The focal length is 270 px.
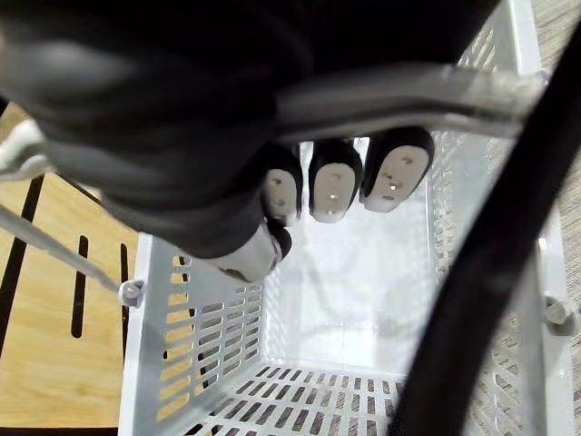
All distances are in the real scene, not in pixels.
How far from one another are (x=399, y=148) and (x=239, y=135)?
0.046 meters

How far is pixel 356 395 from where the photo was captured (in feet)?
0.921

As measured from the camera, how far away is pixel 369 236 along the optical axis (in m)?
0.359

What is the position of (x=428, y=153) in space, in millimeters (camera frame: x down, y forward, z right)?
(-21, 79, 42)

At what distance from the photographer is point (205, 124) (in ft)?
0.176

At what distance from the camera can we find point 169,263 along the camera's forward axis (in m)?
0.224

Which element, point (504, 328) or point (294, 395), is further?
point (294, 395)

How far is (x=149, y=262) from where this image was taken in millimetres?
206

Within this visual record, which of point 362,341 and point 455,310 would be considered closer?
point 455,310

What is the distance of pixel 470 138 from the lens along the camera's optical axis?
188mm

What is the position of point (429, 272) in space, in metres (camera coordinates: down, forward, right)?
(0.053, 0.326, 0.173)

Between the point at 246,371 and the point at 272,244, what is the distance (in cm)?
27.3

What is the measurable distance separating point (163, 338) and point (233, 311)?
98mm

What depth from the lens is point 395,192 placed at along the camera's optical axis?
100mm

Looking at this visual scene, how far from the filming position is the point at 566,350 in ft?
0.367

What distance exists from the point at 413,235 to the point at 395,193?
269mm

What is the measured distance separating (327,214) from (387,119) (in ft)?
0.152

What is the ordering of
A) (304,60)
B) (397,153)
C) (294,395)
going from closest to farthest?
1. (304,60)
2. (397,153)
3. (294,395)

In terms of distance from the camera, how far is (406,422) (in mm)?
73

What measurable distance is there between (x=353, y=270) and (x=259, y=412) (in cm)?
19.4

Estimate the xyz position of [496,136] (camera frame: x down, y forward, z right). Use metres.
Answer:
(-0.025, 0.074, 0.057)

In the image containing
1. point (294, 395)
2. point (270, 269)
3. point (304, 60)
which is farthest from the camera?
point (294, 395)

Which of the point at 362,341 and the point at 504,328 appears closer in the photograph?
the point at 504,328
